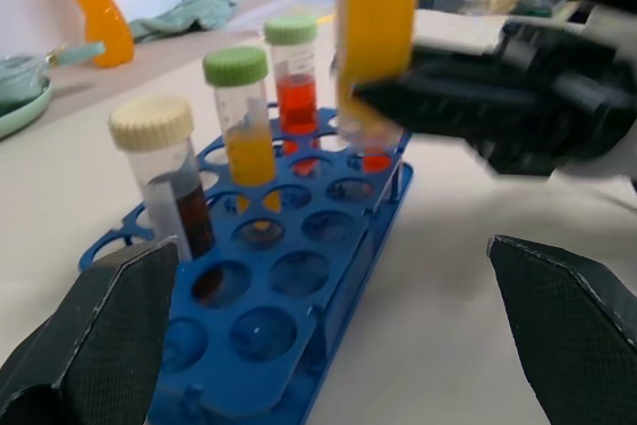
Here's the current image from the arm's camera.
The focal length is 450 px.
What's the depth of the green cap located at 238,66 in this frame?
0.225 m
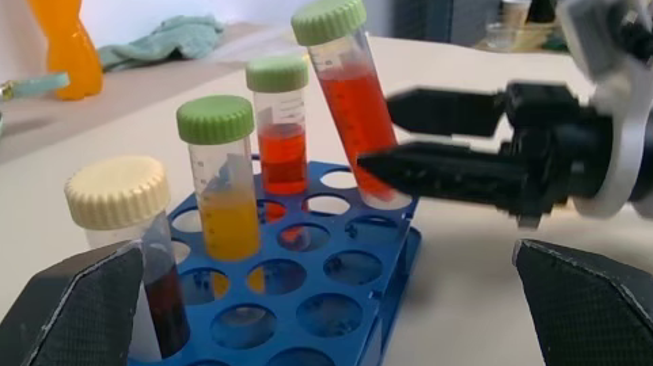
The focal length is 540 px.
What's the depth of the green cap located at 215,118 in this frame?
0.227 m
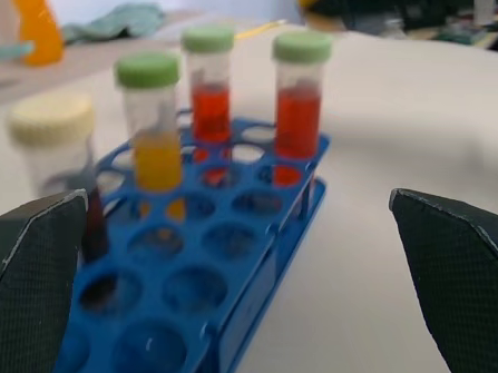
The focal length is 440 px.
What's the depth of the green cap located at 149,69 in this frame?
0.220 m
